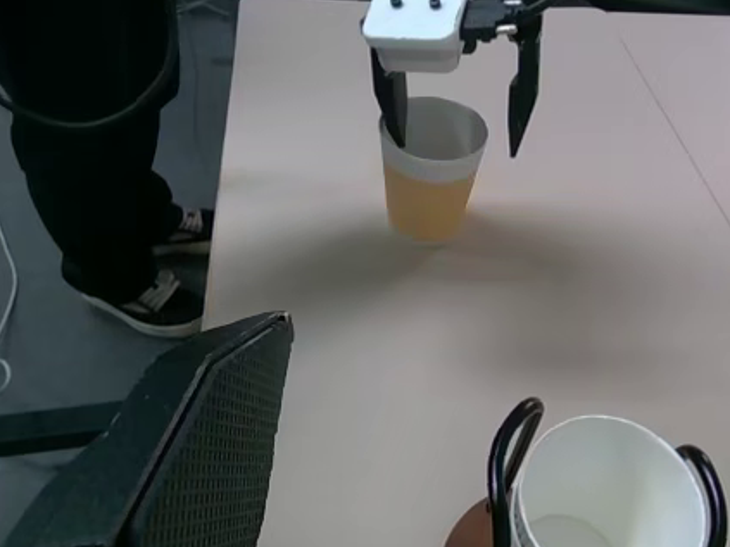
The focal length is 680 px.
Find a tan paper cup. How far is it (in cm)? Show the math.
Location: (430, 175)
Opposite edges: (434, 99), (434, 240)
Size in pixels = 240 − 99 = 141 px
True size ≈ 9.5 cm
Depth = focal length × true size / size in pixels = 680 × 9.5 / 141 = 45.8 cm
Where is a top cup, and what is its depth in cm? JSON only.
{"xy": [646, 508], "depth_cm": 29.0}
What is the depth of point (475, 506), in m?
0.349
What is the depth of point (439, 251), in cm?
47.1
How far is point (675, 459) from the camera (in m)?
0.260
